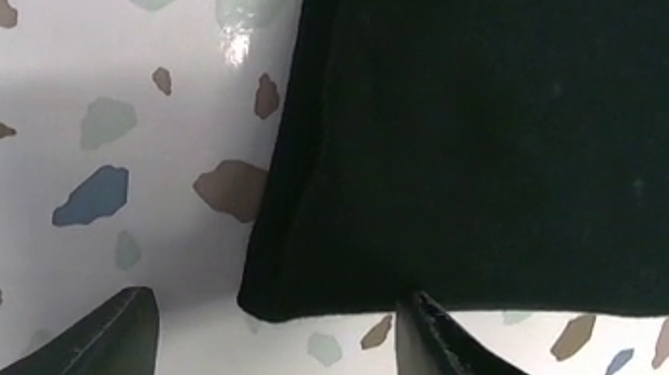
> Along the gripper's pointing direction, would the dark fabric located at (x=606, y=52) lie beyond a 74 millimeters advance? (Y/N)
N
> how much to nudge the hand left or right for the dark fabric located at (x=606, y=52)
(Unit: millimeters)
Should be 72 millimeters to the right.
